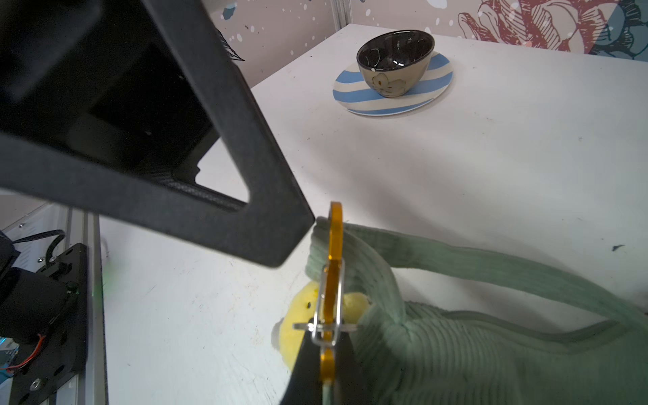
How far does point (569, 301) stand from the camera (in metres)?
0.178

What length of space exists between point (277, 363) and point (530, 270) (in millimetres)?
231

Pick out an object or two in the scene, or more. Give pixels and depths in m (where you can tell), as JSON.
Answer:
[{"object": "orange carabiner", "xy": [335, 242]}, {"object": "yellow plush decoration", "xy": [297, 336]}, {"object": "black bowl", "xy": [394, 59], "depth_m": 0.377}]

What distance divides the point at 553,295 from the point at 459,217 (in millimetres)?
90

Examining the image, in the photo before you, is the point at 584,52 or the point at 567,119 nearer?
the point at 567,119

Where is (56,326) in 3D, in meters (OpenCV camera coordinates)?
(-0.325, 0.143, 0.274)

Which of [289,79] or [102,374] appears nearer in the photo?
[102,374]

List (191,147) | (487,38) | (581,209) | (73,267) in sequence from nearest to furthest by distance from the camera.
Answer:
(191,147), (581,209), (73,267), (487,38)

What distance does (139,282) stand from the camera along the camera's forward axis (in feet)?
0.969

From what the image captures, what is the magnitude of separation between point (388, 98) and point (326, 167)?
161 millimetres

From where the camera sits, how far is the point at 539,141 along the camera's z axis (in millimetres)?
267

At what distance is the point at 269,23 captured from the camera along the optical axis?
56.8 centimetres

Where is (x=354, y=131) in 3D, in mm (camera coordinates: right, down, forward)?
(47, -101, 360)

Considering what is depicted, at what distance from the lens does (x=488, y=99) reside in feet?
1.077

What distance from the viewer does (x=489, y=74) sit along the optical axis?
358mm

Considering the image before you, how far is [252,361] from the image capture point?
0.210 m

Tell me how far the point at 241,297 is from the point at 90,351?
0.184 m

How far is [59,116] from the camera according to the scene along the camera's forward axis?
0.051 m
